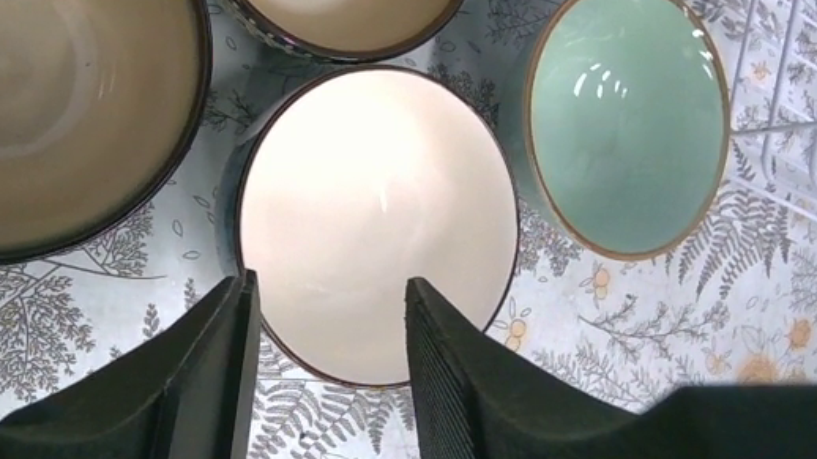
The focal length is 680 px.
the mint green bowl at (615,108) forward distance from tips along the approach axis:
15.9 centimeters
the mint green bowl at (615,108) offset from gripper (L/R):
13.5 centimeters right
